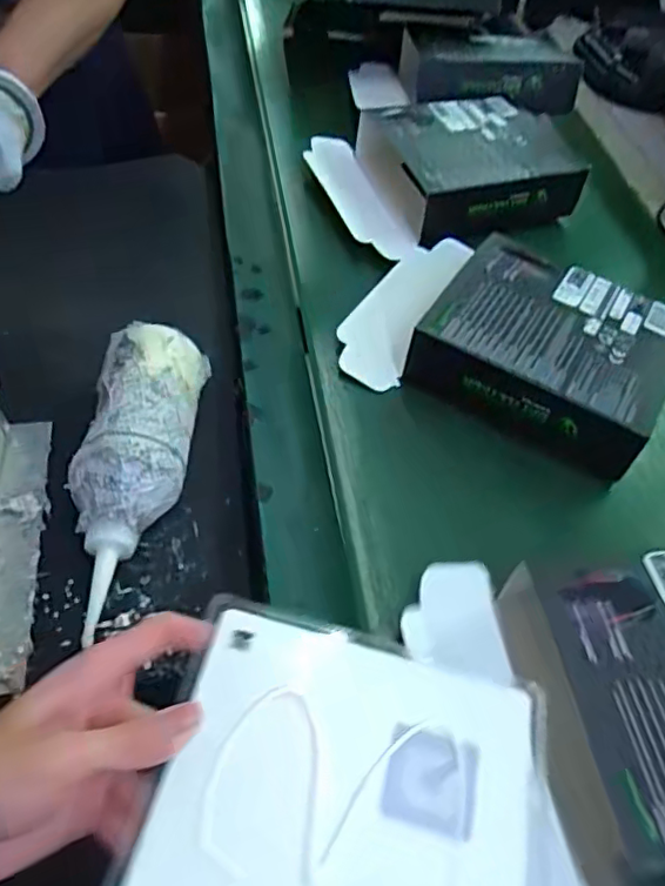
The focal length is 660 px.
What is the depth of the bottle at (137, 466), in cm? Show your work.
Edges: (181, 331), (82, 645)
Actual span: about 21.9 cm
Span in pixels = sqrt((181 - 82)^2 + (645 - 331)^2) = 329 px
Depth = focal length * actual span / span in pixels = 660 * 21.9 / 329 = 43.9 cm
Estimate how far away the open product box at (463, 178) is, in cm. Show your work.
Edges: (327, 198), (564, 141)
Actual span: about 25.3 cm
Span in pixels = sqrt((564 - 327)^2 + (198 - 141)^2) = 244 px
Depth = focal length * actual span / span in pixels = 660 * 25.3 / 244 = 68.4 cm
